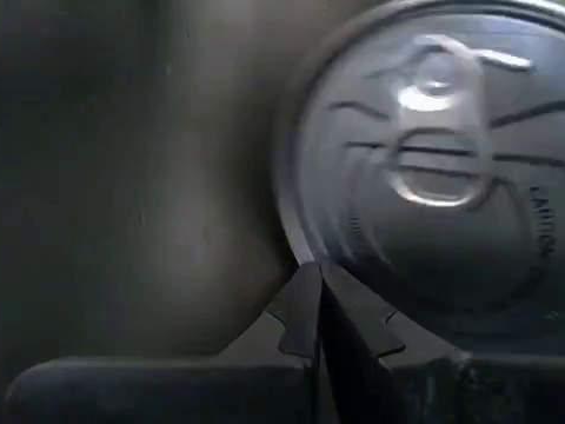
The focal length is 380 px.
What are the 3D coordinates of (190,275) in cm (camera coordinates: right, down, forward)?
(-2.8, 1.9, 11.5)

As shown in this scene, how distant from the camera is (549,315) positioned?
113 millimetres

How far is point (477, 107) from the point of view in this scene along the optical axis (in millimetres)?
124

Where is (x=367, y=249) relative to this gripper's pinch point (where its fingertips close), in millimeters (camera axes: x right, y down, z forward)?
(15, -9, 9)

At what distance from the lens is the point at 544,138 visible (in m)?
0.121

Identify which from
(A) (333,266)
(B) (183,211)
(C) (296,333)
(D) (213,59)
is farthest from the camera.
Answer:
(D) (213,59)

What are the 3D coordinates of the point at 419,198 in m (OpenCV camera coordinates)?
(0.044, -0.004, 0.122)

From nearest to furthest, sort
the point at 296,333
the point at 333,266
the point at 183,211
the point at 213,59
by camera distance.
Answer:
the point at 296,333 < the point at 333,266 < the point at 183,211 < the point at 213,59

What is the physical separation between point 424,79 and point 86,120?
111 millimetres

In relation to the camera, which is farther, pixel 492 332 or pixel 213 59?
pixel 213 59

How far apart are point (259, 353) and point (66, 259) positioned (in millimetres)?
78

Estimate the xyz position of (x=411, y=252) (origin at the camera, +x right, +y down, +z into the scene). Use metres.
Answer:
(0.040, 0.013, 0.118)

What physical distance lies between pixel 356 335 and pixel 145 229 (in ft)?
0.249

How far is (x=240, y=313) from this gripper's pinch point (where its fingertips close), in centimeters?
2.6

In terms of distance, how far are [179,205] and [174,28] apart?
69mm

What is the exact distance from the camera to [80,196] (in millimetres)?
115

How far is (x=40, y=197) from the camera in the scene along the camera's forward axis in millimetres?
113

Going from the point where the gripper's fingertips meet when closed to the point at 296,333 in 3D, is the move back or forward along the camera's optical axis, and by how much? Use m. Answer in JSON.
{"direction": "back", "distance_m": 0.045}

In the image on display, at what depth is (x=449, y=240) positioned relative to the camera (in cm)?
11.8

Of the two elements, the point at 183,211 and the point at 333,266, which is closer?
the point at 333,266

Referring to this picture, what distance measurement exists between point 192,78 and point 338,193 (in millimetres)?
66

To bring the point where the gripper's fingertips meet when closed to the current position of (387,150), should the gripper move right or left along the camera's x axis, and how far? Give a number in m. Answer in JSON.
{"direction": "right", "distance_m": 0.023}

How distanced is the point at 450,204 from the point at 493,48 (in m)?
0.054

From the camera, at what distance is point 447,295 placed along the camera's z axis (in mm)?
116

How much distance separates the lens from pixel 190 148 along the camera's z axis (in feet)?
0.418

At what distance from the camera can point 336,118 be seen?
0.128 metres

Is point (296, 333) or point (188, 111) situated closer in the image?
point (296, 333)
